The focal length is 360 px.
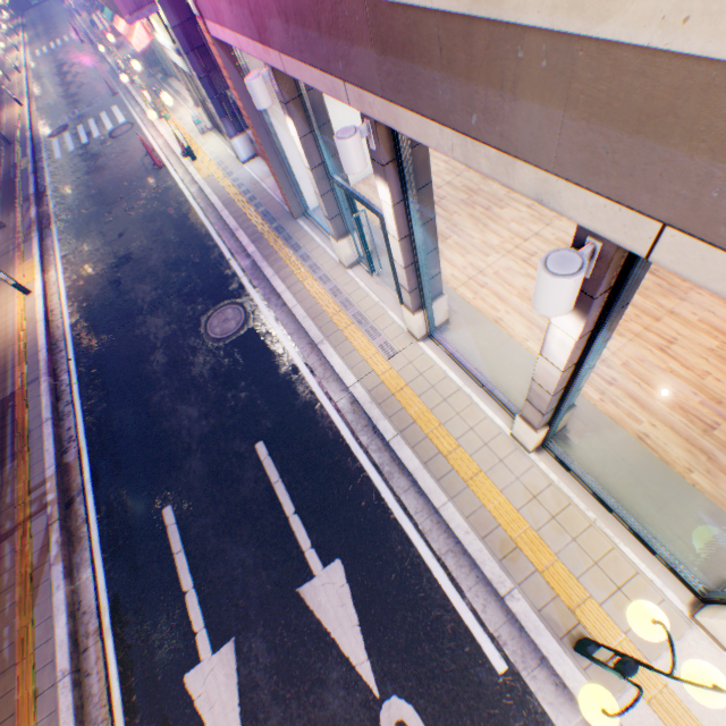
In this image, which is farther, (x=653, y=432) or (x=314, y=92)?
(x=314, y=92)

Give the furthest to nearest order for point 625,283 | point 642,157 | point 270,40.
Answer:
point 270,40, point 625,283, point 642,157

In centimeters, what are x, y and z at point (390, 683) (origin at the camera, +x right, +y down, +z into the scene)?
(38, 434, 491)

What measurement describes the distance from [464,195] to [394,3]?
23.7ft

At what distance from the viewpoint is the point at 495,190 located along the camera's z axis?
913 centimetres

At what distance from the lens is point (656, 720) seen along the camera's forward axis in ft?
13.2

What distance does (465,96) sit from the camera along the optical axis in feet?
8.59

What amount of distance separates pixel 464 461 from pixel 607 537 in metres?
2.10

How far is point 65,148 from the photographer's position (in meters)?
19.3

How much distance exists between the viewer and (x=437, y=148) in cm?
322

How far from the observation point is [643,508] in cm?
505

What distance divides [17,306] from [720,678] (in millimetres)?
17155

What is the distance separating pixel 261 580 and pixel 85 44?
154ft

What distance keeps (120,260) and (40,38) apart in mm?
50864

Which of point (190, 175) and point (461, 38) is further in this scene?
point (190, 175)

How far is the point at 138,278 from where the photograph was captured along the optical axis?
11.3 m

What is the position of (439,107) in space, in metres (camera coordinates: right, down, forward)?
(0.61, -2.05, 2.90)

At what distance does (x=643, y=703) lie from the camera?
4121 millimetres

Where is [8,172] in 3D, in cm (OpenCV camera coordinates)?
(-1840, -986, 1884)

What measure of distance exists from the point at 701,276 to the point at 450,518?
462cm

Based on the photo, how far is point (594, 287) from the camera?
268cm

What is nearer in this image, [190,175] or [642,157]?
[642,157]

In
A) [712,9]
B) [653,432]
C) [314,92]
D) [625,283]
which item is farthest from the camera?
[314,92]
